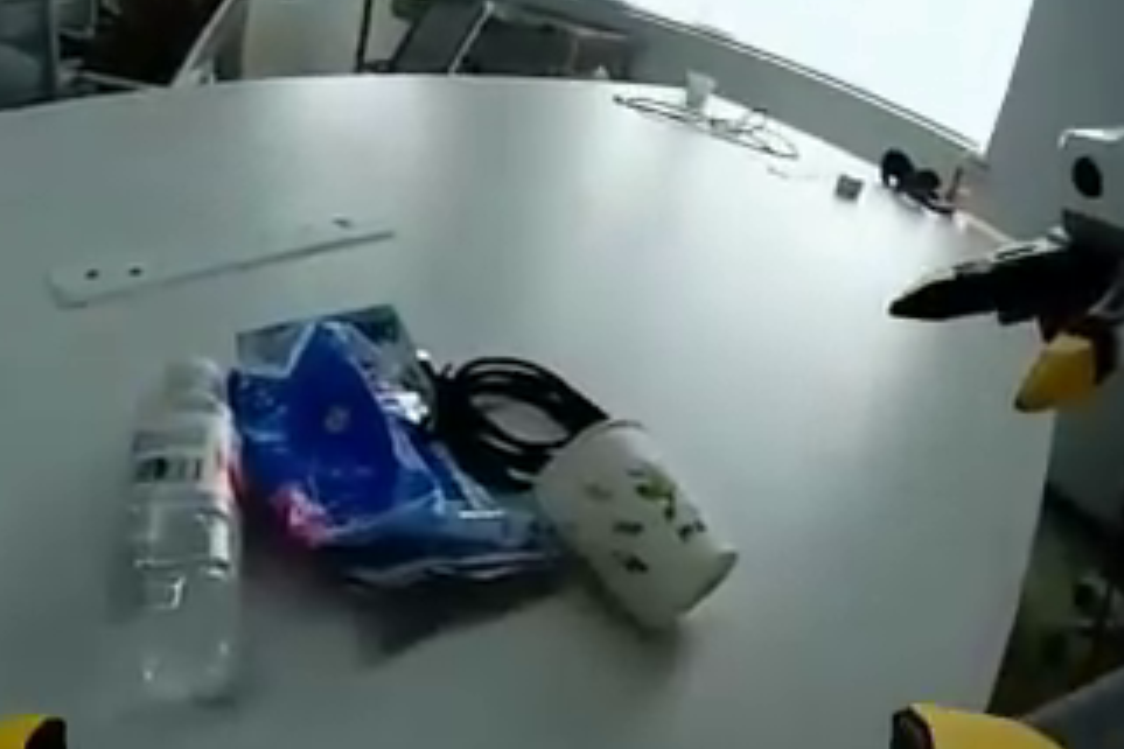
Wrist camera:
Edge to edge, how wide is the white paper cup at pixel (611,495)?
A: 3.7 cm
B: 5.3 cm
B
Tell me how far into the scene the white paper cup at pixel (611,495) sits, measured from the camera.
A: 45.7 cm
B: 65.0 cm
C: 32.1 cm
C
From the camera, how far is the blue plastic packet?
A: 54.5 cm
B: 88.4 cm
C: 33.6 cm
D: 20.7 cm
C
